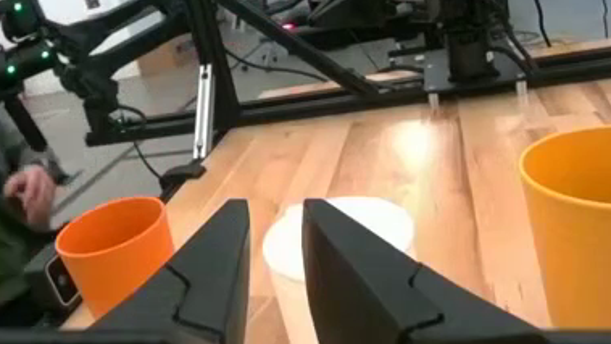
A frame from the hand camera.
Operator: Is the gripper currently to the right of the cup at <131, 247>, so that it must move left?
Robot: yes
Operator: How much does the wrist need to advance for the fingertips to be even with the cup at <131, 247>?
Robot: 195 mm in the pointing direction.
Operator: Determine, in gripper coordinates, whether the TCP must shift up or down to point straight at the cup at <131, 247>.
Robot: It's down in the gripper's frame.
